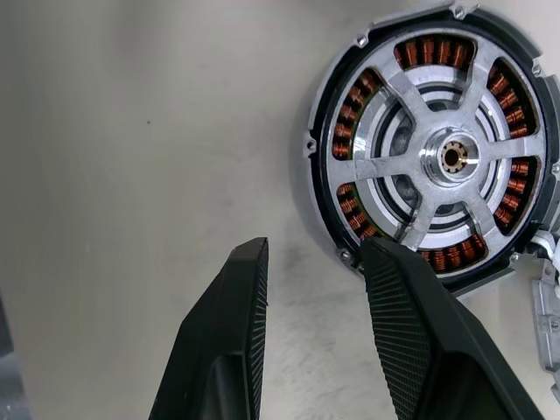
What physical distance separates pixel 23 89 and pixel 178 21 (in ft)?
0.184

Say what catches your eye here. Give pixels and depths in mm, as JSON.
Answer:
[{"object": "spoked rotor", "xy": [446, 157], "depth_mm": 119}, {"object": "motor housing", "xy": [349, 188], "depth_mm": 123}]

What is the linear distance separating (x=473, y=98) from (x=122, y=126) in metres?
0.122

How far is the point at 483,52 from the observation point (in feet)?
0.386

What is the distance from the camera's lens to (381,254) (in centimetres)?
8.2

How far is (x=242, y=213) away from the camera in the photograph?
129mm

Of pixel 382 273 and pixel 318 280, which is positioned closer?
pixel 382 273

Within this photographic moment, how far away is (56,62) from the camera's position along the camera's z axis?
113 millimetres

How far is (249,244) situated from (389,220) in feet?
0.190

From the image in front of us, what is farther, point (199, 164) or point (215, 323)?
point (199, 164)

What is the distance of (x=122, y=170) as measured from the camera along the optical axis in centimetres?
12.0

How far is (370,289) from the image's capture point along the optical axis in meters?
0.092

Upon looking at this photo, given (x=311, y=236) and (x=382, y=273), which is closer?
(x=382, y=273)

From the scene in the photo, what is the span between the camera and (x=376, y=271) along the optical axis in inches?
3.37

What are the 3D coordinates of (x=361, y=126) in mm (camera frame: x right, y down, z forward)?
(30, -29, 120)

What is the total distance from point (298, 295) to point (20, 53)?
0.128m

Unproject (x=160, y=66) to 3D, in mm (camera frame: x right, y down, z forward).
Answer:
(-40, -50, 119)

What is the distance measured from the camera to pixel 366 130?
0.394ft
